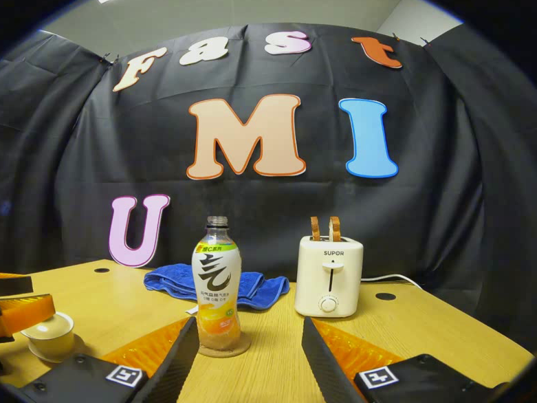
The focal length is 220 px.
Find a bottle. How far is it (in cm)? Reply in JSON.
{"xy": [215, 254], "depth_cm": 25.8}
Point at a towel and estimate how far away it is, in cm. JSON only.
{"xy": [169, 278], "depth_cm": 52.9}
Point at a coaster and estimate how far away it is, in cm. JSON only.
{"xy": [212, 353], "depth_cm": 27.3}
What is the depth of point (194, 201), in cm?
72.1
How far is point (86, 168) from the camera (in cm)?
77.6
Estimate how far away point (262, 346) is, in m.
0.31
